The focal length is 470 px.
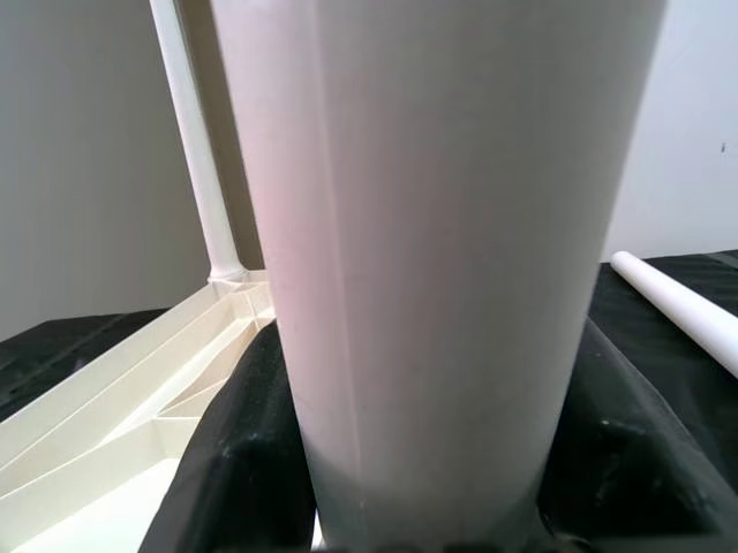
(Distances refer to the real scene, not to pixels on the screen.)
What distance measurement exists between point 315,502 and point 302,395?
20 millimetres

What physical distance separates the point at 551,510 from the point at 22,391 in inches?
19.56

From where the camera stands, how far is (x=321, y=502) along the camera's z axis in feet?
0.21

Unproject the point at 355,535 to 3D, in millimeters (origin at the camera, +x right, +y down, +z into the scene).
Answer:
(-2, 35, 62)

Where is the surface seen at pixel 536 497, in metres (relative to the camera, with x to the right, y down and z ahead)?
(0.023, 0.031, 0.064)

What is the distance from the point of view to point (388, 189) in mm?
49

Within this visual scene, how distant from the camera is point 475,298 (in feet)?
0.18

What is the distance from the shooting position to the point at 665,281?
452mm

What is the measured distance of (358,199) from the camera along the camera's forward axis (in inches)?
1.98

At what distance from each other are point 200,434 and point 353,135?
4.1cm

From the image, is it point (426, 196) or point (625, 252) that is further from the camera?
point (625, 252)

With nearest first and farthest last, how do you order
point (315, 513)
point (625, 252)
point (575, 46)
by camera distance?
point (575, 46) → point (315, 513) → point (625, 252)

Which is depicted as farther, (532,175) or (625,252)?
(625,252)

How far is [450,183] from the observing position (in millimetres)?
49

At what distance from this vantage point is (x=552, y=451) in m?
0.06

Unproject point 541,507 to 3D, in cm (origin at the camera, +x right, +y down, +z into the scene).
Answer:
(2.3, 3.2, 6.4)

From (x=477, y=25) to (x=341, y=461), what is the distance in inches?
1.96

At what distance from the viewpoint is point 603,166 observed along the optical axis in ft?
0.17

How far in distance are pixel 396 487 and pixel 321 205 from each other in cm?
3.5

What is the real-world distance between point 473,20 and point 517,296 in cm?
3.0

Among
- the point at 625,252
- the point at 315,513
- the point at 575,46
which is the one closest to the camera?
the point at 575,46

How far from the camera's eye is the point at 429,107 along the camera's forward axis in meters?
0.05
